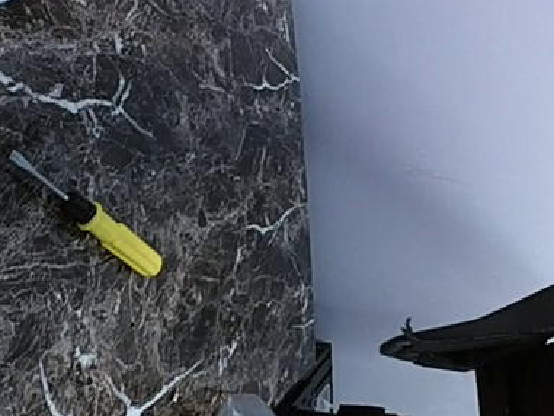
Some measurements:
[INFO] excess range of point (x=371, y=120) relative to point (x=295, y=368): 9.8 cm
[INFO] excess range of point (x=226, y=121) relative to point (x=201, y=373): 6.4 cm
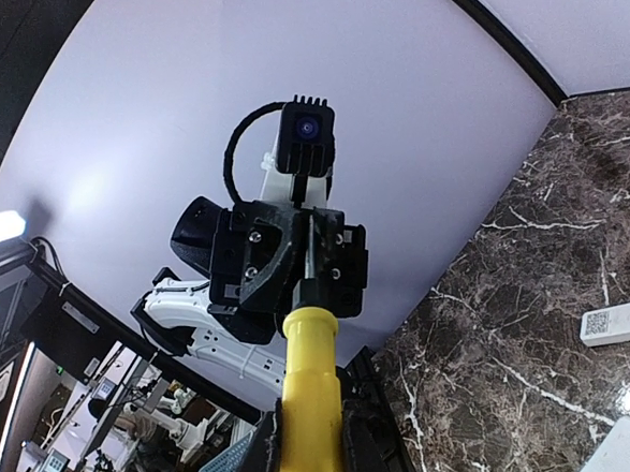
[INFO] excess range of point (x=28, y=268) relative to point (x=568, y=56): 9.0 cm
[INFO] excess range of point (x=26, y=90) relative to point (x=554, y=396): 178.1 cm
